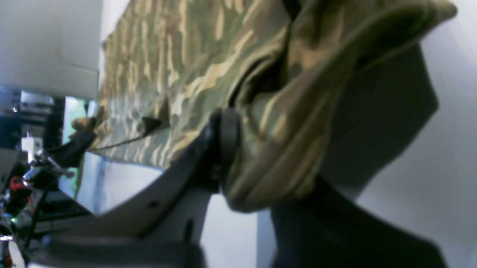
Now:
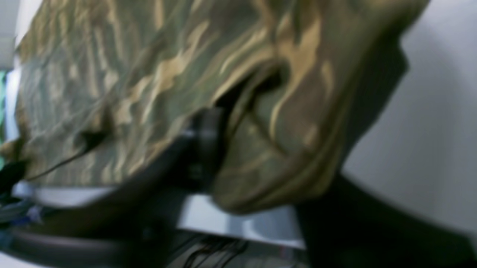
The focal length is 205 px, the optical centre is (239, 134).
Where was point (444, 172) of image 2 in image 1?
out of view
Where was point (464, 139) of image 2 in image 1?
out of view
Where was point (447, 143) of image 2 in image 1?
out of view
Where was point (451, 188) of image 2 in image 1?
out of view
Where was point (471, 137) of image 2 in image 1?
out of view
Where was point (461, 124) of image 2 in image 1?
out of view
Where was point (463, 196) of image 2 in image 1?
out of view
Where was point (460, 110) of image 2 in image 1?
out of view
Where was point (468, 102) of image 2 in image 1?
out of view
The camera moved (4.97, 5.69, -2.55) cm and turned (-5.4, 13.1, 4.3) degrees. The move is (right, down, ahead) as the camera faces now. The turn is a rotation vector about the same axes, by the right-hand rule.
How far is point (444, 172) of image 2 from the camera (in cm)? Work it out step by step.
Match in image 1: out of view, so can't triangulate
Depth by eye ≈ 9.0 cm
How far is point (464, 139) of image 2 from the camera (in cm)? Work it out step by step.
Match in image 1: out of view, so can't triangulate
Depth by eye ≈ 8.6 cm
